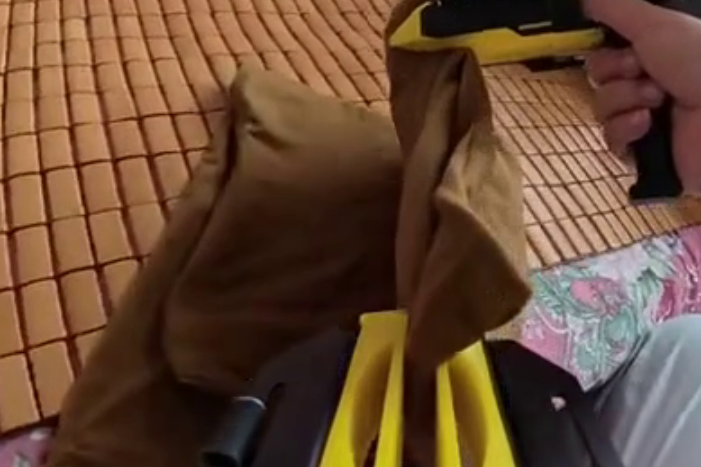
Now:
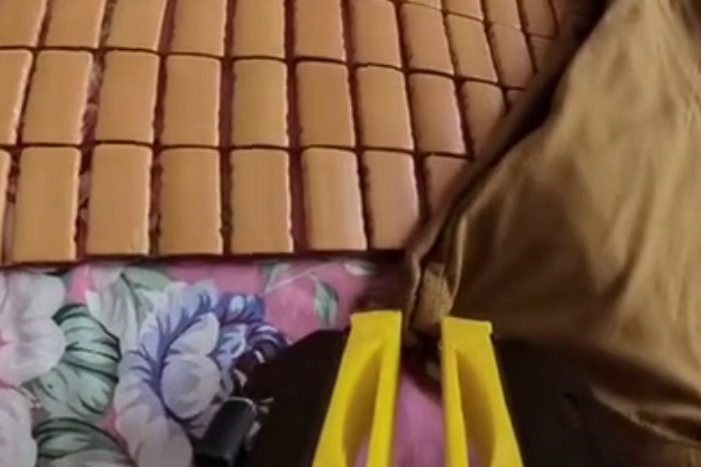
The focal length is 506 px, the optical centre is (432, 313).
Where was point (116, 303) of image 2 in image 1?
out of view
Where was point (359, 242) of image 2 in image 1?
[32, 416]
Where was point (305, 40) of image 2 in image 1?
out of view
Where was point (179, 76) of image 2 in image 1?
out of view
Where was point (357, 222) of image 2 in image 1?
[29, 402]
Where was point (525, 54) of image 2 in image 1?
[157, 220]
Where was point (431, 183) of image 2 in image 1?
[79, 356]
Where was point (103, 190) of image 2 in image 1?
out of view
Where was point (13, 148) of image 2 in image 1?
out of view
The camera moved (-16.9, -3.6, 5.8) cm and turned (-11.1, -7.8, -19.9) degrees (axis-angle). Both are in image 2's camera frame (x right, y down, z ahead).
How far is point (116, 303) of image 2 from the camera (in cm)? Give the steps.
In image 1: out of view, so can't triangulate
Depth by eye ≈ 17.1 cm
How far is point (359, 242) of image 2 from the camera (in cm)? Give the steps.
In image 1: (32, 416)
Lens distortion: too large to triangulate
Depth by eye ≈ 21.2 cm
